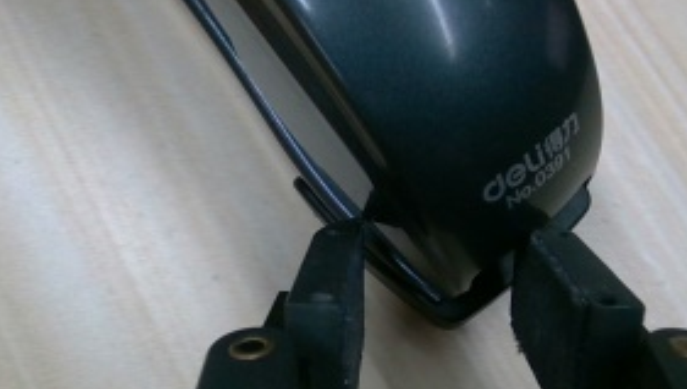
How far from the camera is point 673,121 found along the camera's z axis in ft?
0.439

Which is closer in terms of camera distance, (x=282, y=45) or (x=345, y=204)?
(x=282, y=45)

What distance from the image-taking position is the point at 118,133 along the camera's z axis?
0.450ft

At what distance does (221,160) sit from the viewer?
0.442ft

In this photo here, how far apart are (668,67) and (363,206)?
4.02 inches

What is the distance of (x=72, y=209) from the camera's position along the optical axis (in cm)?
13.3

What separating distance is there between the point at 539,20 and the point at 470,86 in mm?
13

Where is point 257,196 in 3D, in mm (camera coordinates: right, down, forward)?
(-20, 1, 132)

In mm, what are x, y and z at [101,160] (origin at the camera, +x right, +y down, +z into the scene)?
(-58, -8, 136)

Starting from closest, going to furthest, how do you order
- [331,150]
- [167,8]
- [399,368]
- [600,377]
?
1. [600,377]
2. [331,150]
3. [399,368]
4. [167,8]

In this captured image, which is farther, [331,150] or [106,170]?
[106,170]

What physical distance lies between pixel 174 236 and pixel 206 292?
16mm

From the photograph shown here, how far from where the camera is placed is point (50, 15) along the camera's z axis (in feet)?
0.478

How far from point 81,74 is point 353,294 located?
101mm

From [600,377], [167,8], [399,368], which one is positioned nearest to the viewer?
[600,377]

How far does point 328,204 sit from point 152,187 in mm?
50

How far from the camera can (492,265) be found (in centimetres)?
9.4

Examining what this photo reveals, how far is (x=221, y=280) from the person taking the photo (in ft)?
0.417

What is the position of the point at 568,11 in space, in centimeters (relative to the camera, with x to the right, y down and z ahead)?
(3.1, -2.6, 7.3)

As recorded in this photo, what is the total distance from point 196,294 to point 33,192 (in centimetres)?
4.7

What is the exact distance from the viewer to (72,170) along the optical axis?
0.444ft

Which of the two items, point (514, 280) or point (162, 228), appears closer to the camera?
point (514, 280)

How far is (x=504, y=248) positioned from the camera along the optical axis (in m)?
0.084
